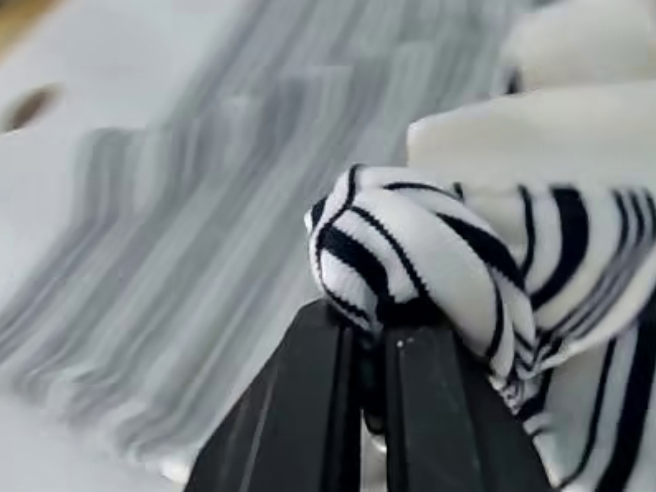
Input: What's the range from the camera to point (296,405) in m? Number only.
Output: 0.063
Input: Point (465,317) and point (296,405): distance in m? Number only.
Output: 0.028
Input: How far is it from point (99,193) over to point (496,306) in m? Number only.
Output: 0.256
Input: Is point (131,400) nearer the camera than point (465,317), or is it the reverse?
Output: point (465,317)
